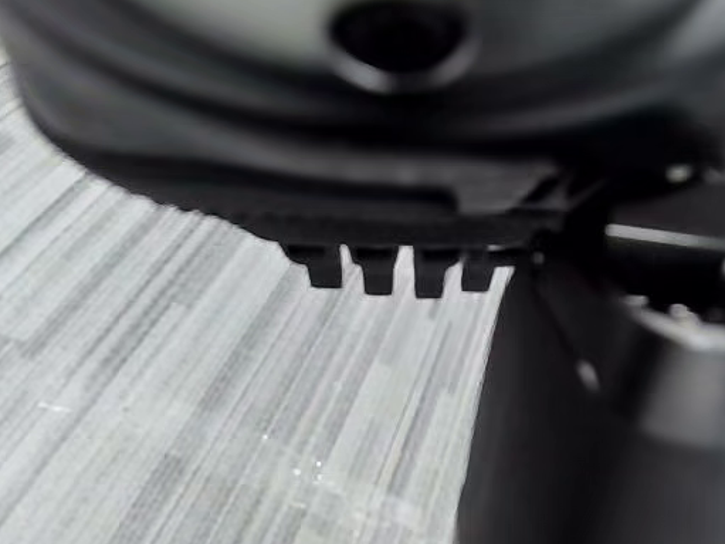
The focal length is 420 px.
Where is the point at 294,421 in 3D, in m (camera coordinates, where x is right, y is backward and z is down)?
(-0.088, -0.556, 0.197)

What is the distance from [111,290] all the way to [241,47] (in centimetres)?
63.9

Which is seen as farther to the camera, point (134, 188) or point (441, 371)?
point (441, 371)

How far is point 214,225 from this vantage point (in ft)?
2.167

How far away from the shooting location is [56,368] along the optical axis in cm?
55.1

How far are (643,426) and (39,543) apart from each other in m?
0.640

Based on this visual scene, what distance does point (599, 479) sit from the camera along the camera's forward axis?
0.040 meters

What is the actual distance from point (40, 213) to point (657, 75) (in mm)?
743

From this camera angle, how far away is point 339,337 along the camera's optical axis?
2.024 feet

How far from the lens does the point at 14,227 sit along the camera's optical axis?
2.010ft

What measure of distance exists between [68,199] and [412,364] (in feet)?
1.732

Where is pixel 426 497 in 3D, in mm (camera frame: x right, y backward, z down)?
(84, -538, 301)

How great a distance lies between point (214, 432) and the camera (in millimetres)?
538

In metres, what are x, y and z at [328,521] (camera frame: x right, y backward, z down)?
(-0.042, -0.508, 0.307)

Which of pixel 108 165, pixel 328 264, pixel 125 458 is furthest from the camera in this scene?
pixel 125 458

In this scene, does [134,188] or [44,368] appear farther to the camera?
[44,368]

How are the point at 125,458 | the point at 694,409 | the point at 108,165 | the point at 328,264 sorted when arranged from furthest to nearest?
the point at 125,458 > the point at 328,264 > the point at 108,165 > the point at 694,409

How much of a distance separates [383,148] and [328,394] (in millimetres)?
564

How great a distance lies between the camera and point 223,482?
1.686 feet

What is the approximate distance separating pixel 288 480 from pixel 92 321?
1.051 feet

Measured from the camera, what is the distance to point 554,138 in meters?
0.044

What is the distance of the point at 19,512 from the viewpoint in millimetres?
486
